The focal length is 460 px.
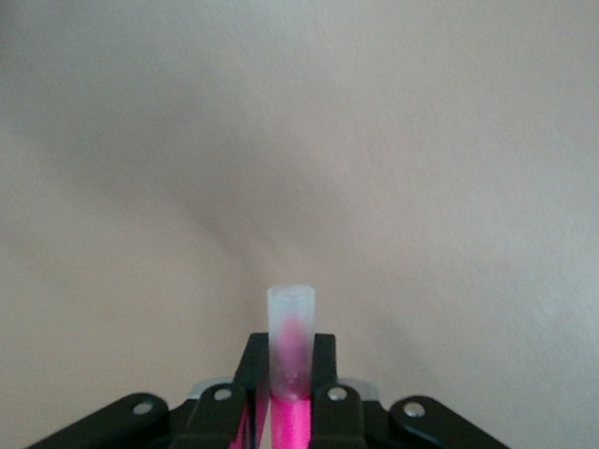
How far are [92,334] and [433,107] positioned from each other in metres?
0.238

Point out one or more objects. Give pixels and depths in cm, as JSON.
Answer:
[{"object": "slim magenta-pink marker", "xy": [290, 374], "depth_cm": 14.8}]

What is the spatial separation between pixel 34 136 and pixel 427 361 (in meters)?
0.256

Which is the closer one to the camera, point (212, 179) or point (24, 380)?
point (212, 179)

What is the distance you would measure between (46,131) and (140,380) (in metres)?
0.157

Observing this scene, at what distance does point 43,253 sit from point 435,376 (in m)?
0.239

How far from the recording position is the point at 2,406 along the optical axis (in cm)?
30.3

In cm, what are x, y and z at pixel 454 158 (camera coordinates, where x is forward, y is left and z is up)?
(22.6, -7.8, 3.3)

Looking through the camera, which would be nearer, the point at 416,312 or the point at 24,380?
the point at 416,312

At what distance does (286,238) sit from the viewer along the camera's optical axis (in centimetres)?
25.0

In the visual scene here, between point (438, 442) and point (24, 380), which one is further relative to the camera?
point (24, 380)

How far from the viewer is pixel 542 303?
231 mm

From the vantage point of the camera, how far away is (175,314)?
0.271 metres

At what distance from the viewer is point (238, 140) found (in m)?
0.245

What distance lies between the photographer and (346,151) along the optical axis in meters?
0.235

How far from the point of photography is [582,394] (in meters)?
0.235

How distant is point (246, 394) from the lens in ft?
0.417

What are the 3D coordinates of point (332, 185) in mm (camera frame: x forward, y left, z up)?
(240, -18, 21)
